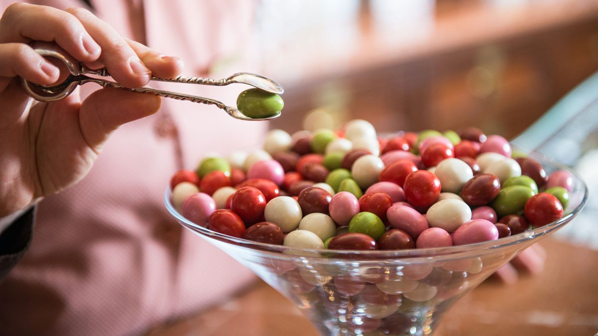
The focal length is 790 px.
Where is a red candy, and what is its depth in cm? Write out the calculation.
Position in the image: (248, 204)
Endpoints: (241, 187), (256, 222)
Apparent span = √((256 - 241)² + (222 - 187)²) = 38 px
Physical span ≈ 1.7 cm
Distance from the camera = focal length · physical span / apparent span = 790 · 1.7 / 38 = 35.3 cm
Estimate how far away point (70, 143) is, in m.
0.383
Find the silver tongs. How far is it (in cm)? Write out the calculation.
Position in the image: (82, 78)
Endpoints: (21, 78), (281, 92)
Apparent span = √((281 - 21)² + (92 - 78)²) = 260 px
Physical span ≈ 11.4 cm
Distance from the camera = focal length · physical span / apparent span = 790 · 11.4 / 260 = 34.6 cm
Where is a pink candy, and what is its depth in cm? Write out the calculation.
Position in the image: (475, 232)
Endpoints: (452, 237), (497, 228)
Apparent span = √((497 - 452)² + (237 - 228)²) = 46 px
Physical span ≈ 1.9 cm
Distance from the camera = focal length · physical span / apparent span = 790 · 1.9 / 46 = 32.6 cm
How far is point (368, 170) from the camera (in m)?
0.389
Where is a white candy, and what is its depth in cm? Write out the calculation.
Position in the image: (448, 214)
Endpoints: (425, 217), (470, 211)
Apparent span = √((470 - 425)² + (217 - 211)²) = 45 px
Physical span ≈ 2.0 cm
Distance from the camera = focal length · physical span / apparent span = 790 · 2.0 / 45 = 35.1 cm
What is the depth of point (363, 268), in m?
0.318
